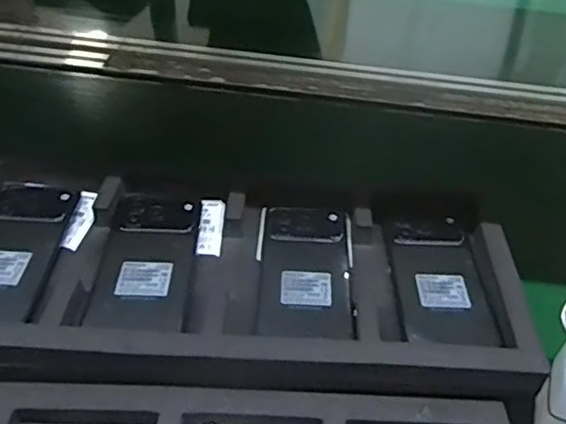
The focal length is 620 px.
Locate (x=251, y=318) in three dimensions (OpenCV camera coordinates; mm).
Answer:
(-23, 81, 481)

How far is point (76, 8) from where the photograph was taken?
1.439m

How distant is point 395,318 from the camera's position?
48.1 centimetres

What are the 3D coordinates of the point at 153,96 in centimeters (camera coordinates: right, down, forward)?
(-18.9, -17.0, 90.7)

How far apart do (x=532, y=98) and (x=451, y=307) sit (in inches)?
21.59

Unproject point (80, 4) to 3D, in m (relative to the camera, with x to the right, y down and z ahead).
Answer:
(-0.467, -0.482, 1.436)

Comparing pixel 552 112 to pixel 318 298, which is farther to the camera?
pixel 552 112

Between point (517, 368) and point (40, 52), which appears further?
point (40, 52)

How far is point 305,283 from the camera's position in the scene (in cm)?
50.9

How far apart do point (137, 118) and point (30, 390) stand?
1.708 ft

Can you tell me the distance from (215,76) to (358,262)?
48.0 cm

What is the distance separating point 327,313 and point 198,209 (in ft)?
0.546

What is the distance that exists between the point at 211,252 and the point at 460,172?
0.470 m

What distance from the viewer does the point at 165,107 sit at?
90.4cm

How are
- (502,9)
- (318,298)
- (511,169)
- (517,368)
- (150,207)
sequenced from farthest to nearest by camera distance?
(502,9) → (511,169) → (150,207) → (318,298) → (517,368)

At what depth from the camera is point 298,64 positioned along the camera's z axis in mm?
970

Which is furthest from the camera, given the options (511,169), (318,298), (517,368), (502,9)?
(502,9)

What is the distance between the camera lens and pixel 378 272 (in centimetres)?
52.6

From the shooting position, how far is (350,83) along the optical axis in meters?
0.929

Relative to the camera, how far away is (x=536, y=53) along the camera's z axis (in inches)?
90.97

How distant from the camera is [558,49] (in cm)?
222.8

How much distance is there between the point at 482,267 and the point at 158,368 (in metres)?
0.277

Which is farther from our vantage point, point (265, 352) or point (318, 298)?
point (318, 298)
